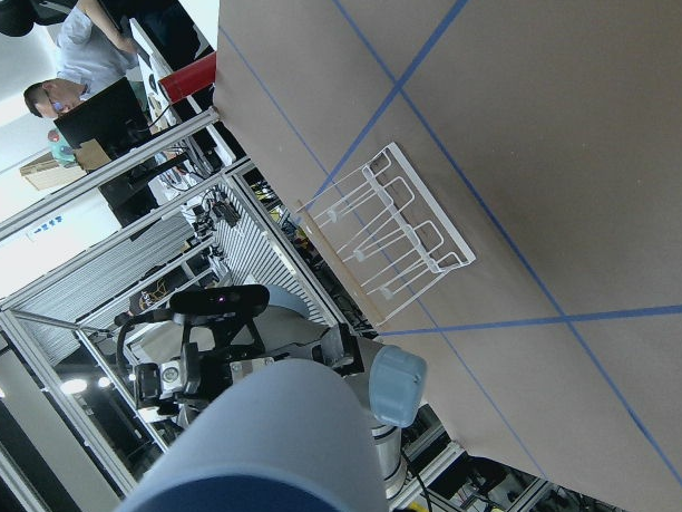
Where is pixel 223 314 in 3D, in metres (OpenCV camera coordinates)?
(-0.102, 0.050, 0.446)

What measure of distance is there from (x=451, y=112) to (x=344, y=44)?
8.39 inches

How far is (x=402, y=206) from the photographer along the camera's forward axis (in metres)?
0.900

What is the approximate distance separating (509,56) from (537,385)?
0.591 meters

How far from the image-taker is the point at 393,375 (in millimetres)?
563

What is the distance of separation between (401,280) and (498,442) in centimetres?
47.0

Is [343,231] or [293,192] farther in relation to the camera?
[293,192]

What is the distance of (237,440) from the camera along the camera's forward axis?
0.123 m

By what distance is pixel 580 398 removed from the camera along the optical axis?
807mm

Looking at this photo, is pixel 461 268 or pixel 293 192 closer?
pixel 461 268

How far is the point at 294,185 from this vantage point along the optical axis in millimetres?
1308

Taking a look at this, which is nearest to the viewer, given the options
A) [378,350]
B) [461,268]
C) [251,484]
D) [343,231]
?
[251,484]

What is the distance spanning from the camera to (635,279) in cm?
56.8

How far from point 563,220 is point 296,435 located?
0.556 m

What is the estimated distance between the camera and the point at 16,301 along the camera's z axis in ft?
6.067

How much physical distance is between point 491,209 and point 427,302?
395 millimetres

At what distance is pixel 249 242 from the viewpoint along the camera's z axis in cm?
242.0

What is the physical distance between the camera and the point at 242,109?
4.203 feet

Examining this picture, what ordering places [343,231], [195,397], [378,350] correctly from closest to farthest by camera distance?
[195,397] → [378,350] → [343,231]

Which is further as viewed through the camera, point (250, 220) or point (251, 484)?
point (250, 220)

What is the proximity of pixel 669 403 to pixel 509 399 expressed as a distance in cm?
39.4

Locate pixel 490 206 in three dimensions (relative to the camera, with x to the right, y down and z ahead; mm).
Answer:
(204, -67, 701)

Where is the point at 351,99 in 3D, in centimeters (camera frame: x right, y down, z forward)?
(1.7, -25.2, 83.0)
